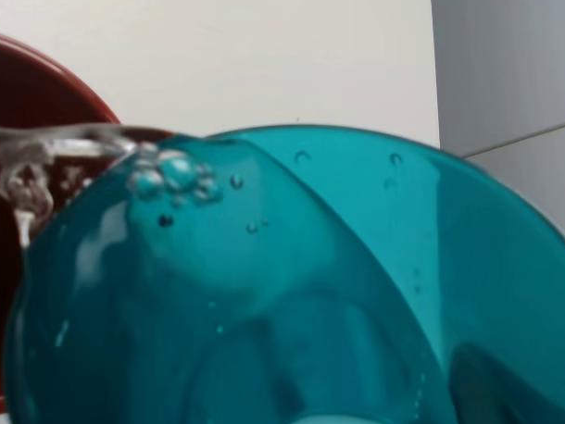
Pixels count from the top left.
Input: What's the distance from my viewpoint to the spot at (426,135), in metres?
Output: 0.413 m
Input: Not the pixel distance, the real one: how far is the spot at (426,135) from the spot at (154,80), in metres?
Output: 0.229 m
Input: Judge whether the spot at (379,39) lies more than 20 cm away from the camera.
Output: Yes
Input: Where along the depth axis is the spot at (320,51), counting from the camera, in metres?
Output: 0.346 m
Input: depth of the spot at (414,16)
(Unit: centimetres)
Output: 44.1 cm
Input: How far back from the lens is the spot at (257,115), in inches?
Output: 11.6 in
